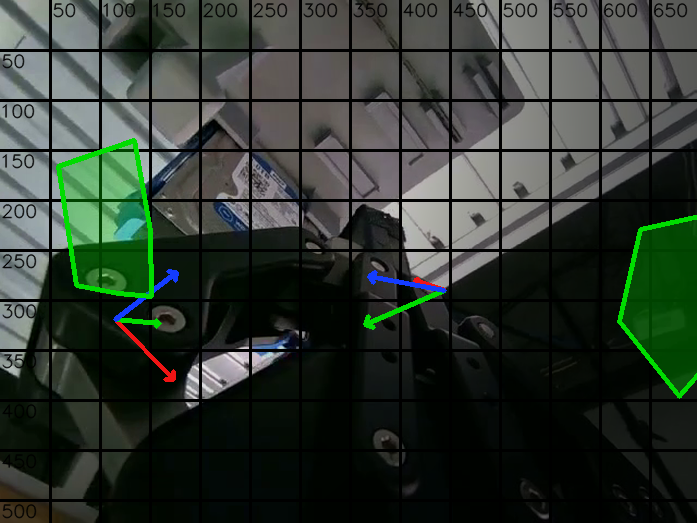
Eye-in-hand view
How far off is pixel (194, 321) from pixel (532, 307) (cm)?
146.8 centimetres.
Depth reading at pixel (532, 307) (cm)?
139.3 centimetres.
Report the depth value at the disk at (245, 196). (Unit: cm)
25.5 centimetres.
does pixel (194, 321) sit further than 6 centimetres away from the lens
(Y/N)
Y.
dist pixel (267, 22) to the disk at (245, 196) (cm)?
11.8 centimetres.
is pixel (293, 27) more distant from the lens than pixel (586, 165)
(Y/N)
N.
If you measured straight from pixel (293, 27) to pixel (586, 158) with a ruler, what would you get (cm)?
23.6 centimetres.
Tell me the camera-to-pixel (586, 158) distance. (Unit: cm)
32.9 centimetres.
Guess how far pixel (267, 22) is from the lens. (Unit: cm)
27.6 centimetres.
